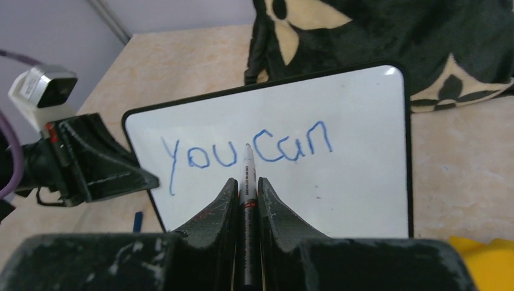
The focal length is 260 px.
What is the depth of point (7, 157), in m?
0.297
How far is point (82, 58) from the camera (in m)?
0.709
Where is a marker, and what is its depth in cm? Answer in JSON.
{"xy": [248, 271], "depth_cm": 8.3}
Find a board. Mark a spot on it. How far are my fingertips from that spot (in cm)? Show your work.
Where the fingertips would meet: at (250, 183), depth ≈ 14.9 cm
Board: at (322, 122), depth ≈ 25.0 cm
Forward = object depth - fingertip depth = 25.0 - 14.9 = 10.1 cm
Right of the fingertips ≈ 6.6 cm
Down from the fingertips ≈ -4.4 cm
Distance = sqrt(forward^2 + right^2 + down^2) = sqrt(10.1^2 + 6.6^2 + (-4.4)^2) = 12.8 cm
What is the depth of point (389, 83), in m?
0.225
